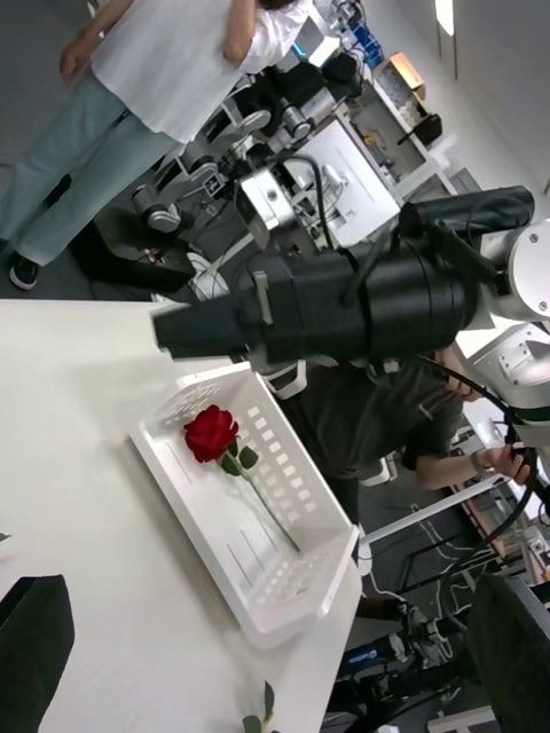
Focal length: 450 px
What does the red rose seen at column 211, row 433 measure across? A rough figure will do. ~8 centimeters
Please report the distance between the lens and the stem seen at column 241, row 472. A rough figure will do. ~76 centimeters
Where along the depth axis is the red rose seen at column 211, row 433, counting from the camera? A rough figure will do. ~71 centimeters
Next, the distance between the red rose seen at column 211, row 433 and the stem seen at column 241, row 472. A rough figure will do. ~10 centimeters
